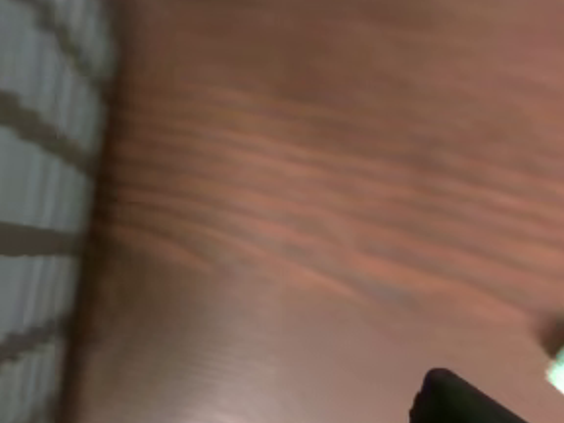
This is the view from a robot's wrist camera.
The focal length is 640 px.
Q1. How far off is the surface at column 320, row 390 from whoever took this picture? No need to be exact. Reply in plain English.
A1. The camera is separated from the surface at column 320, row 390 by 0.32 m.

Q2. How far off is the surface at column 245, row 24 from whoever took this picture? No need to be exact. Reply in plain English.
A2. The camera is separated from the surface at column 245, row 24 by 0.34 m.

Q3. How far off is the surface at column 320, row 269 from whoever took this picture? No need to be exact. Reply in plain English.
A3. The camera is separated from the surface at column 320, row 269 by 0.33 m.

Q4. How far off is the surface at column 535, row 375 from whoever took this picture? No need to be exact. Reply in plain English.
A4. The camera is separated from the surface at column 535, row 375 by 0.32 m.

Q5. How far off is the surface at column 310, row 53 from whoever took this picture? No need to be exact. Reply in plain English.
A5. The camera is separated from the surface at column 310, row 53 by 0.34 m.

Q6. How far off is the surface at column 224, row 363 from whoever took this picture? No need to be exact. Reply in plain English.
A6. The camera is separated from the surface at column 224, row 363 by 0.33 m.

